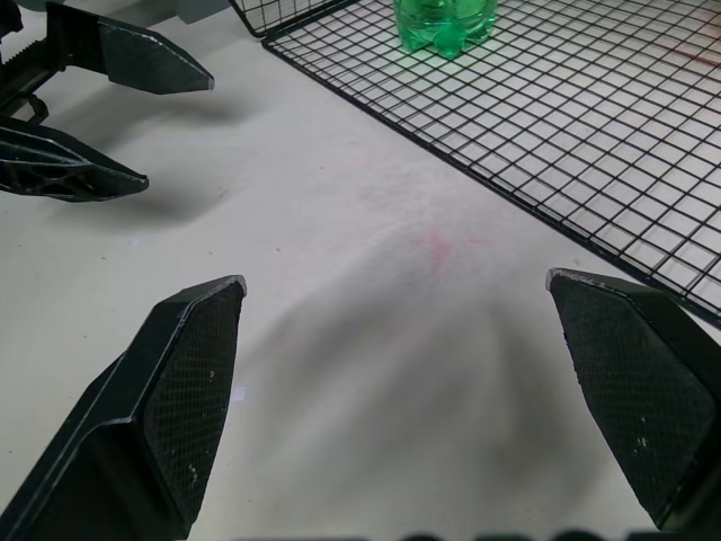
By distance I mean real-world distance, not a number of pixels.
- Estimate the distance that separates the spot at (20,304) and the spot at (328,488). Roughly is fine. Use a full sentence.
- Taking depth into account, the spot at (20,304) and the spot at (328,488) are 15 cm apart.
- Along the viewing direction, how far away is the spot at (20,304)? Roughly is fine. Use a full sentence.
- Relative to the camera, the spot at (20,304) sits at a depth of 19 cm.
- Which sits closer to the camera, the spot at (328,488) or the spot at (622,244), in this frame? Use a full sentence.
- Between the spot at (328,488) and the spot at (622,244), the one more in the foreground is the spot at (328,488).
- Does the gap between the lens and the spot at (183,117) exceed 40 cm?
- nope
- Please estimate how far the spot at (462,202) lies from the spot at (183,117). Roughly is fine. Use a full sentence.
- A straight line from the spot at (462,202) to the spot at (183,117) would be 17 cm long.
